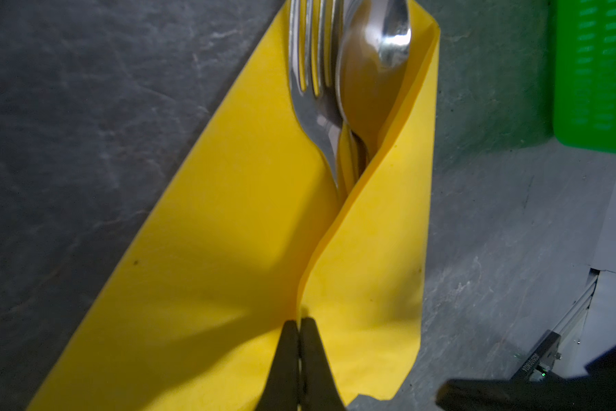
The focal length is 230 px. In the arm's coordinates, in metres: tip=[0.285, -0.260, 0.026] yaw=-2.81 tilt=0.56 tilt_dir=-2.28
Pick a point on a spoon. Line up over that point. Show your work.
Spoon: pixel (394, 38)
Where the gripper would land: (280, 319)
Offset right in the picture ≈ 0.038 m
Offset up in the picture ≈ 0.107 m
Picture right, in the arm's axes = (cos(yaw), sin(yaw)) = (cos(-2.81), sin(-2.81)) = (-0.946, -0.326)
Picture up, in the arm's axes = (-sin(yaw), cos(yaw)) = (0.326, -0.946)
Move = offset right × picture right + offset up × picture up = 0.038 × (-0.946, -0.326) + 0.107 × (0.326, -0.946) = (-0.001, -0.114) m
New position = tip + move = (0.285, -0.260) + (-0.001, -0.114) = (0.284, -0.374) m
Length of the move = √((-0.001)² + (-0.114)²) = 0.114 m
Already lined up (within 0.02 m)? 0.114 ≥ 0.02, so no
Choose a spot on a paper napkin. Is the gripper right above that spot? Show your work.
Paper napkin: pixel (211, 249)
Where the gripper would land: (280, 319)
Offset right in the picture ≈ -0.027 m
Offset up in the picture ≈ 0.037 m
Picture right, in the arm's axes = (cos(yaw), sin(yaw)) = (cos(-2.81), sin(-2.81)) = (-0.946, -0.326)
Picture up, in the arm's axes = (-sin(yaw), cos(yaw)) = (0.326, -0.946)
Move = offset right × picture right + offset up × picture up = -0.027 × (-0.946, -0.326) + 0.037 × (0.326, -0.946) = (0.038, -0.026) m
New position = tip + move = (0.285, -0.260) + (0.038, -0.026) = (0.323, -0.286) m
Length of the move = √(0.038² + (-0.026)²) = 0.046 m
Lined up (within 0.02 m)? 0.046 ≥ 0.02, so no
